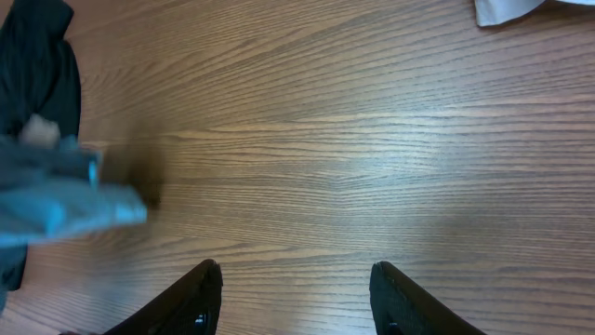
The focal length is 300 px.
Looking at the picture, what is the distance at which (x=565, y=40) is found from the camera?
0.924 ft

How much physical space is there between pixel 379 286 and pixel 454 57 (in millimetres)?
314

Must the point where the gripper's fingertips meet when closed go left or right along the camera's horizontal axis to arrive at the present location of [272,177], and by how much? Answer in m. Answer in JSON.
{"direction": "left", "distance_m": 0.029}

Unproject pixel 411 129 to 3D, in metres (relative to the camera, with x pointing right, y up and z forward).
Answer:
(0.130, 0.040, 0.335)

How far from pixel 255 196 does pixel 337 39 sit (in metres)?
0.23

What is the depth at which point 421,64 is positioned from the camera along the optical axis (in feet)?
1.09

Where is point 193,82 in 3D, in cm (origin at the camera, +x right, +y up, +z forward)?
(-15.4, 12.8, 45.9)

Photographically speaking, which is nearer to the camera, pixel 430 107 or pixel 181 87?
pixel 430 107

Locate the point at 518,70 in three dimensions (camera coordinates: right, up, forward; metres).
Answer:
(0.222, 0.095, 0.296)

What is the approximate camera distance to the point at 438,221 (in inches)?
12.66

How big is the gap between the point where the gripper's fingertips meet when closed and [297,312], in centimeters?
32.7

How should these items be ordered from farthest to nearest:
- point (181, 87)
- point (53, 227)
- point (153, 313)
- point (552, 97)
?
point (181, 87) → point (53, 227) → point (552, 97) → point (153, 313)

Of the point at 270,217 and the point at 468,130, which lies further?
the point at 270,217

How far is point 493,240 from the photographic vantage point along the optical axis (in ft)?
0.99

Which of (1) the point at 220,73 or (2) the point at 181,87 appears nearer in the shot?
(1) the point at 220,73

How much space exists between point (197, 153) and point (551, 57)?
43.5 centimetres

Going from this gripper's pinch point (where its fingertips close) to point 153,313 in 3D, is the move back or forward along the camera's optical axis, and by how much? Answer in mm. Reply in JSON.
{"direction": "back", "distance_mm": 34}

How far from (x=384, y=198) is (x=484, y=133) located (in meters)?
0.12

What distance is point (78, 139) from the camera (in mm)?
569

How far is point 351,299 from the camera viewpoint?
1.170ft

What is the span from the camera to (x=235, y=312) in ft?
1.38

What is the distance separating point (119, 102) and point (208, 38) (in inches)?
8.25

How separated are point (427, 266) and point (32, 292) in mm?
765

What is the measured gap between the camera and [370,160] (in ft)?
1.15

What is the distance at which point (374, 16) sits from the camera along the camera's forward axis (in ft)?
1.16

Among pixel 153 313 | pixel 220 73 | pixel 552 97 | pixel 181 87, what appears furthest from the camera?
pixel 181 87

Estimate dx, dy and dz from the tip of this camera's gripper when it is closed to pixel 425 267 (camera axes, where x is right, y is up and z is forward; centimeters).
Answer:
(14.2, -7.5, 23.1)
